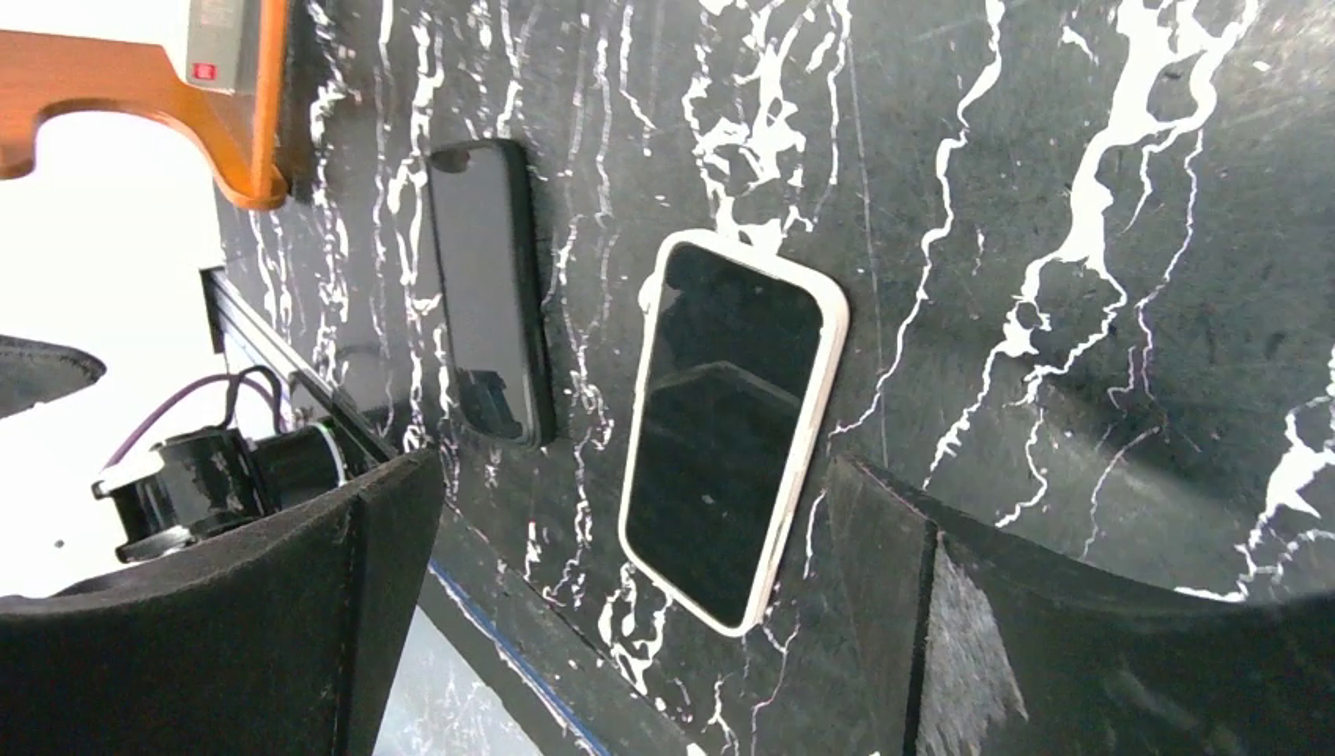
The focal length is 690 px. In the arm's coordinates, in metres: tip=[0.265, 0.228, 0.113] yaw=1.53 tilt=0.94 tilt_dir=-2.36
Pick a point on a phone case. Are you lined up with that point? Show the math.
Phone case: at (802, 459)
Where the gripper would land if it went straight down: (863, 374)
Offset right in the image: about -0.015 m
Offset up in the image: about -0.031 m
Image right, in the arm's axes = (cos(yaw), sin(yaw)) = (cos(1.53), sin(1.53)) = (0.041, 0.999)
Image up, in the arm's axes = (-sin(yaw), cos(yaw)) = (-0.999, 0.041)
Move = offset right * image right + offset up * image up = -0.015 * (0.041, 0.999) + (-0.031) * (-0.999, 0.041) = (0.030, -0.016) m
Target = tip + move = (0.265, 0.228) + (0.030, -0.016) = (0.295, 0.212) m
Distance to move = sqrt(0.030^2 + (-0.016)^2) = 0.034 m
Lined up (within 0.02 m)? 0.034 >= 0.02, so no
